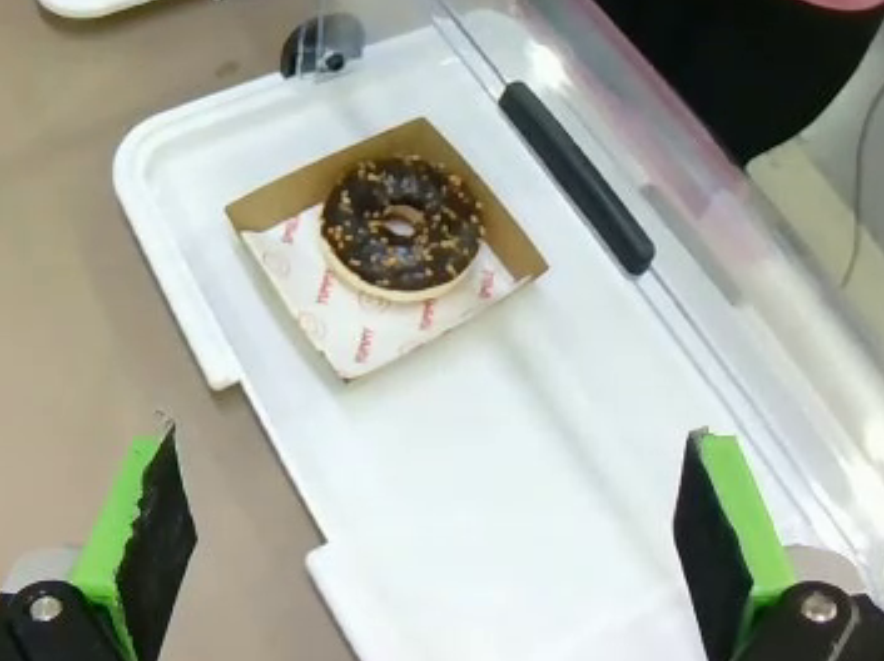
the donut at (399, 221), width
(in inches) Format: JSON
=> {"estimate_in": 3.6}
